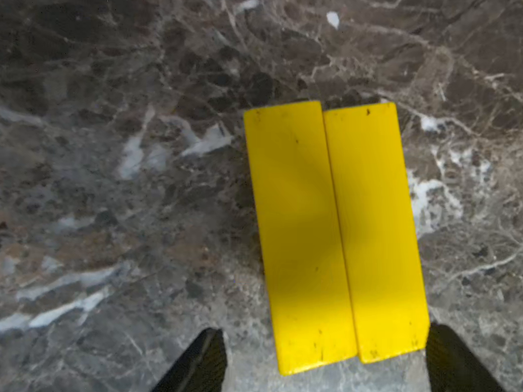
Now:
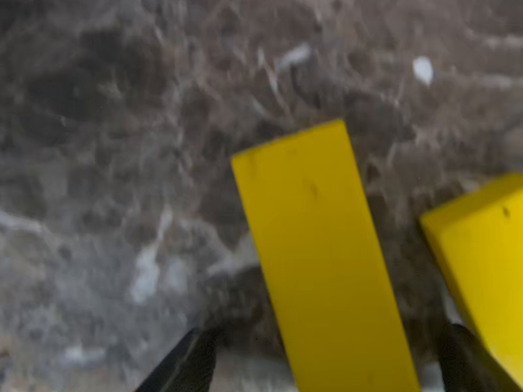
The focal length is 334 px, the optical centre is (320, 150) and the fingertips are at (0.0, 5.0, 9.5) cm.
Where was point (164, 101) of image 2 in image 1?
[150, 30]
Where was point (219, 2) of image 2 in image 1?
out of view
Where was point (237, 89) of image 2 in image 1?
[206, 24]
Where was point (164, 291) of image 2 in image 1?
[147, 169]
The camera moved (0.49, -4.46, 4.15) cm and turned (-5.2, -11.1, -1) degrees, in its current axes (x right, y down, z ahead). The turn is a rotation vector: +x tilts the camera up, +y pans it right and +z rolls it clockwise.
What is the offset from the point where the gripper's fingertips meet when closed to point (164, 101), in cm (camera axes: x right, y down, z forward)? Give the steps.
Match in image 1: (150, 30)
Lens distortion: small, but non-square pixels can throw off triangulation
Depth ≈ 9.7 cm
Right of the camera = (x - centre x) × depth / focal length = (164 - 320) × 9.7 / 334 = -4.5 cm
Down from the camera = (y - centre y) × depth / focal length = (101 - 150) × 9.7 / 334 = -1.4 cm
Offset = (right, down, depth) - fingertips = (-4.5, -1.4, 9.7) - (0.0, 5.0, 9.5) = (-4.5, -6.4, 0.2) cm
Between the fingers? no
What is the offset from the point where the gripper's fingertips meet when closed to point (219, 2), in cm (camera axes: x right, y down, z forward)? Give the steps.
Match in image 1: out of view, so can't triangulate
Depth ≈ 9.6 cm
Right of the camera ≈ -2.9 cm
Down from the camera ≈ -4.0 cm
Offset = (right, down, depth) - fingertips = (-2.9, -4.0, 9.6) - (0.0, 5.0, 9.5) = (-2.9, -9.0, 0.1) cm
Between the fingers? no
